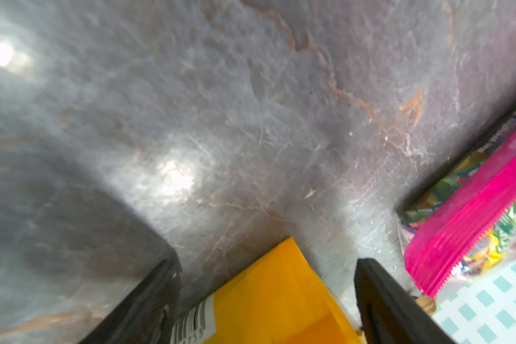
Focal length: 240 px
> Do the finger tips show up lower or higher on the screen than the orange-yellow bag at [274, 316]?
higher
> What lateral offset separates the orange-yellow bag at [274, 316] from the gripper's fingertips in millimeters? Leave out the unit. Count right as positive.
+4
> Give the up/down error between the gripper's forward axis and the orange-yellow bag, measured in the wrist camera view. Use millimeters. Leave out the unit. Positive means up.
-9
